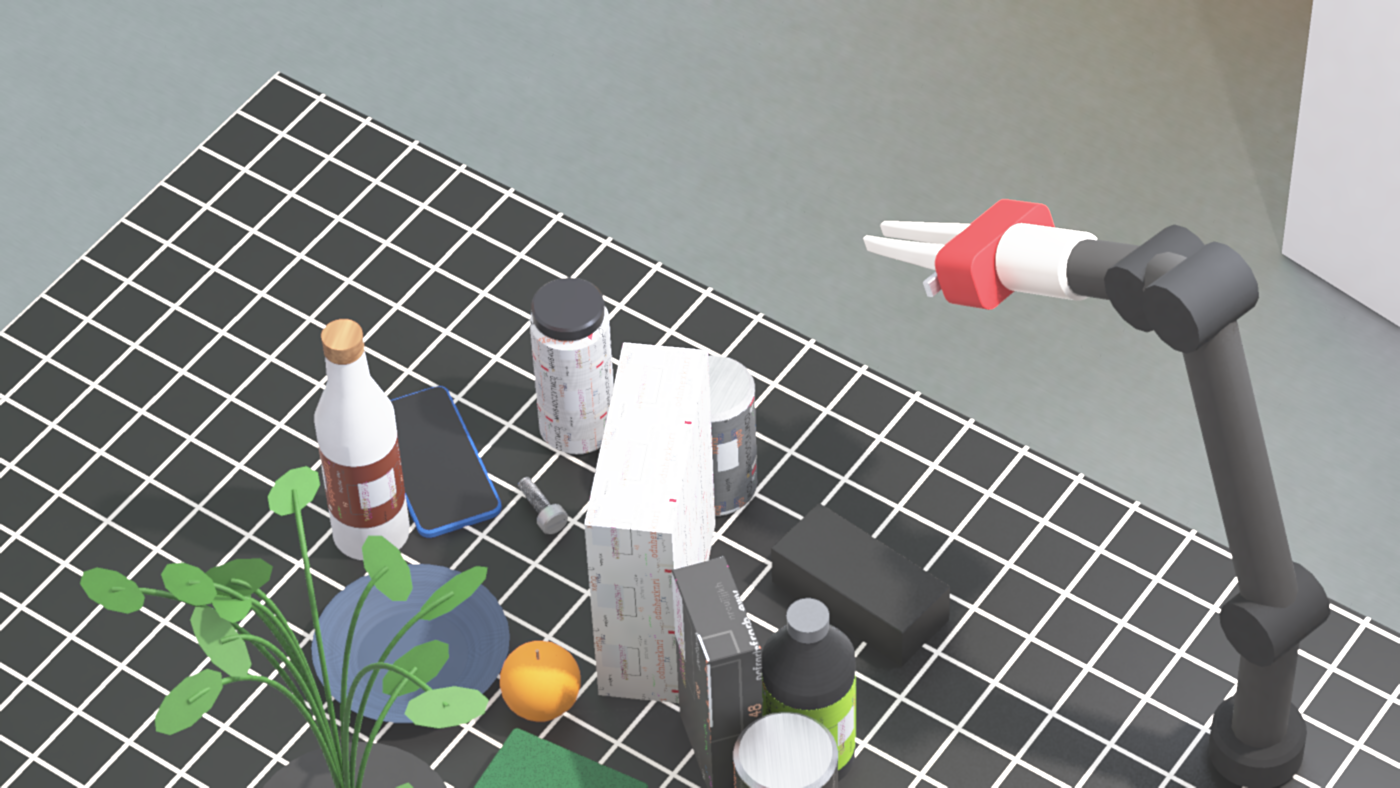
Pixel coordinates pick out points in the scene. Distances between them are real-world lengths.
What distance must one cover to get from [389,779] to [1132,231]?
5.993 ft

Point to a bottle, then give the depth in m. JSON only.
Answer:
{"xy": [358, 447], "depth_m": 2.920}

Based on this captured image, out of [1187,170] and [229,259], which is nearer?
[229,259]

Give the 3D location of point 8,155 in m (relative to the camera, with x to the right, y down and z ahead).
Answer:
(-0.794, -0.274, 4.482)

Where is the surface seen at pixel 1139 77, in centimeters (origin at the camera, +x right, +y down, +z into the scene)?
(50.8, -36.6, 451.1)

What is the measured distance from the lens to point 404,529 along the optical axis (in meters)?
3.024

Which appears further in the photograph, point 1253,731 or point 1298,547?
point 1298,547

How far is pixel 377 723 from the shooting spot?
2666mm

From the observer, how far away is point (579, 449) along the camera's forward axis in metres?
3.075

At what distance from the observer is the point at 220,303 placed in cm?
320.2

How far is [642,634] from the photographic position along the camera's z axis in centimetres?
286.6

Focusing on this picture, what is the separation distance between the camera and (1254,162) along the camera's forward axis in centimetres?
441.8

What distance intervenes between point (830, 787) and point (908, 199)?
171.5 cm

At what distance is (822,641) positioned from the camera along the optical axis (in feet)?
9.103

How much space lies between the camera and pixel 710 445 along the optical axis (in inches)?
116.33

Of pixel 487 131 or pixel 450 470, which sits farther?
pixel 487 131

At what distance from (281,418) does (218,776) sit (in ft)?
1.139

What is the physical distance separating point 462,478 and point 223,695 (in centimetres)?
26.5
